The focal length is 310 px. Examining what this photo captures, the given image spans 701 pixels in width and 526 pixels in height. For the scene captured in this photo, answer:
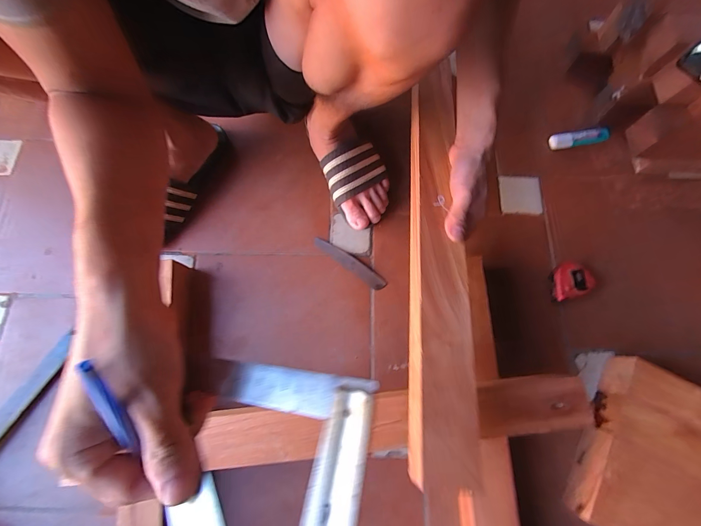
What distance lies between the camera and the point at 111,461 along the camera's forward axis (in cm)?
17.8

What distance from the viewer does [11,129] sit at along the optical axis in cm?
58.3

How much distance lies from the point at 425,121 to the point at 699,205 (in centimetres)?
50.9

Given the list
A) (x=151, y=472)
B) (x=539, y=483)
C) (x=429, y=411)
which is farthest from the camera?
(x=539, y=483)

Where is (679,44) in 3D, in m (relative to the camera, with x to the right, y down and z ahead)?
(0.456, -0.302, 0.427)

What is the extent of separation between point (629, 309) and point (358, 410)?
548 mm

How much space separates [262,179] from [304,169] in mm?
84

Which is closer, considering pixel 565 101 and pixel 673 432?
pixel 673 432

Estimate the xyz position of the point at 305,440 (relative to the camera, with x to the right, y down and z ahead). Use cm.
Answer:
(-5.2, 20.5, 35.6)

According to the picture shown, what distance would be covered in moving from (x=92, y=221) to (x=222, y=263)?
314 mm

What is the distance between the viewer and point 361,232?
20.97 inches

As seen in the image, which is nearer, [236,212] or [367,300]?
[367,300]

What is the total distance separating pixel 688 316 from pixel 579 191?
26.0 centimetres

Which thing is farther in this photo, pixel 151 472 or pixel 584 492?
pixel 584 492

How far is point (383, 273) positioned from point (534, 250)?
0.872 ft

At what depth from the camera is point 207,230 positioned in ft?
1.78

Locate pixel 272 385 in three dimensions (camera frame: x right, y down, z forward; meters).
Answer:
(-0.053, 0.083, 0.210)

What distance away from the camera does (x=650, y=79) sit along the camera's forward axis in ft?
1.55

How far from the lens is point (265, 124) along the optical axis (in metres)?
0.60

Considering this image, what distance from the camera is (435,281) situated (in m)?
0.35

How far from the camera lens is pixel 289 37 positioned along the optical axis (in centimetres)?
27.0

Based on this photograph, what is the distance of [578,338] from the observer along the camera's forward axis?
1.593 feet

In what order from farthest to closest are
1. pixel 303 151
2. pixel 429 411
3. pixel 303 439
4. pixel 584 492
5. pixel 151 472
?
pixel 303 151, pixel 584 492, pixel 303 439, pixel 429 411, pixel 151 472
